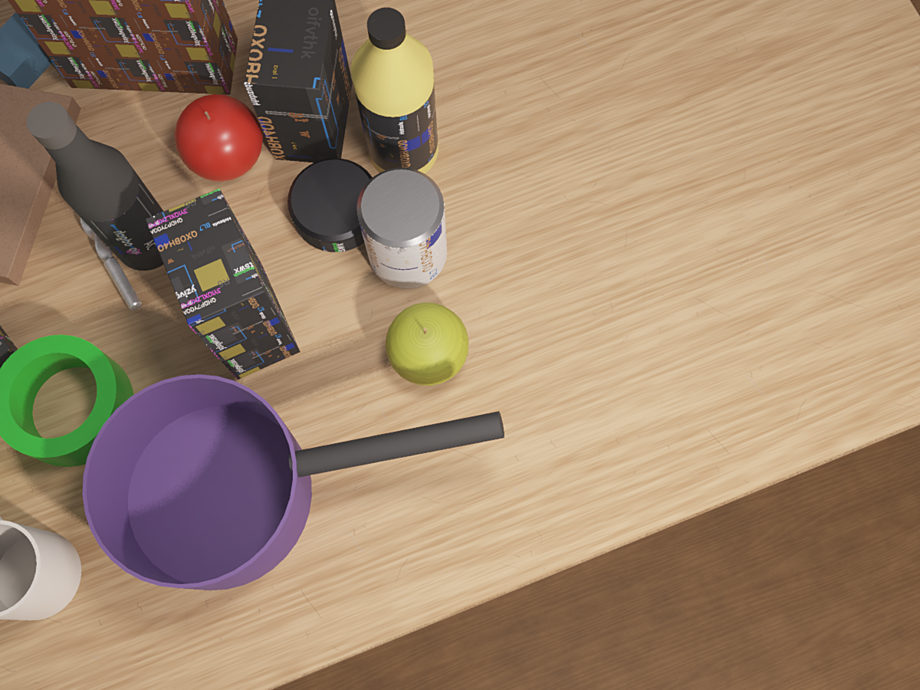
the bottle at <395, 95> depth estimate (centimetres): 81.7
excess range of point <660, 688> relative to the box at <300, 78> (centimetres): 86.7
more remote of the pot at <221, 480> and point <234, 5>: point <234, 5>
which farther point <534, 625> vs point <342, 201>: point <534, 625>
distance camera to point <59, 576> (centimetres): 81.1
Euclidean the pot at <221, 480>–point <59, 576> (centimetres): 15.2
